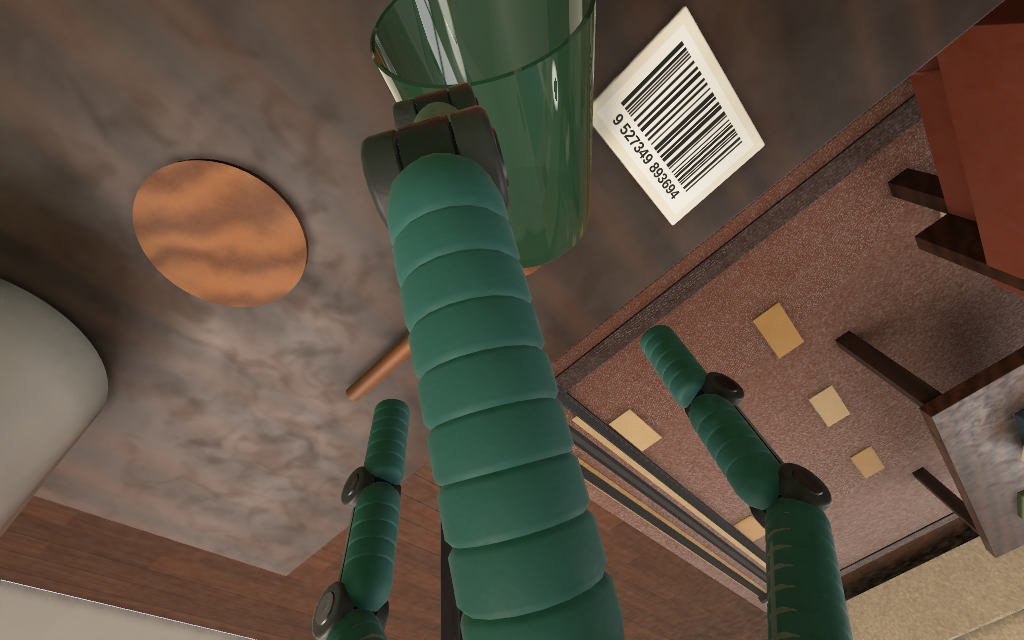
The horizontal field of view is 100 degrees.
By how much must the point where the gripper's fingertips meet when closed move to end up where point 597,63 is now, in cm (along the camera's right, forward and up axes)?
(5.5, 8.5, 15.2)

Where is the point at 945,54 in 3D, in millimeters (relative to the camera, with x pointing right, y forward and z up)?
(718, 713, 440)

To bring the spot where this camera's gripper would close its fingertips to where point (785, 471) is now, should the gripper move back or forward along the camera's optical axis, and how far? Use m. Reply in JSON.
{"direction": "back", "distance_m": 0.049}

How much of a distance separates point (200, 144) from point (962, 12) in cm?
48.3

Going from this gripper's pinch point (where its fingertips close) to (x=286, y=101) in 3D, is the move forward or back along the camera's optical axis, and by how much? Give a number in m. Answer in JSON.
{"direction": "forward", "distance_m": 0.073}

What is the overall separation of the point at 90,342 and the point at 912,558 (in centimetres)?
403.1

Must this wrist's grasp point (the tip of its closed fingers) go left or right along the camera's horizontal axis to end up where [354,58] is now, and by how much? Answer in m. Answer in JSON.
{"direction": "left", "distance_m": 0.086}

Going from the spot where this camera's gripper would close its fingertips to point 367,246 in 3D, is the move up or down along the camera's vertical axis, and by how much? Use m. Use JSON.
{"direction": "up", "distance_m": 0.047}

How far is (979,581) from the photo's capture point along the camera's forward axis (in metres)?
2.322

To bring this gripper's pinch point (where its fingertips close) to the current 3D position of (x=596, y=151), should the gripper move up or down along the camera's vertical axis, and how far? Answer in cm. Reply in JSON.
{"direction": "up", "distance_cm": 10.9}

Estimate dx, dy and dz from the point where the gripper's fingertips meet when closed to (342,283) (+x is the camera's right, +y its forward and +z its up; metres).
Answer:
(-0.120, 0.136, 0.023)

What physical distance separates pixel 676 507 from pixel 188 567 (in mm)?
2115

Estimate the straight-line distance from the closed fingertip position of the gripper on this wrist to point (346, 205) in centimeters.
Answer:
16.8

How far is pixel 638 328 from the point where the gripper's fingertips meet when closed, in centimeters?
130.1

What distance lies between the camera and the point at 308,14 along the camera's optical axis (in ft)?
0.754

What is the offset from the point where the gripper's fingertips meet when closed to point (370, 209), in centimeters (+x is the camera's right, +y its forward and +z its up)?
(-9.1, 11.2, 7.0)

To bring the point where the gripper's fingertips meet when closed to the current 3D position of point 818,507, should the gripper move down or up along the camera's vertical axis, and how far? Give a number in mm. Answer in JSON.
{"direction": "down", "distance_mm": 56}

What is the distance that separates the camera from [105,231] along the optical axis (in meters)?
0.272

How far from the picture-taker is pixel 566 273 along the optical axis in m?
0.334

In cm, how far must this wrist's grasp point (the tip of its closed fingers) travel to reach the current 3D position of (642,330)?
131.2
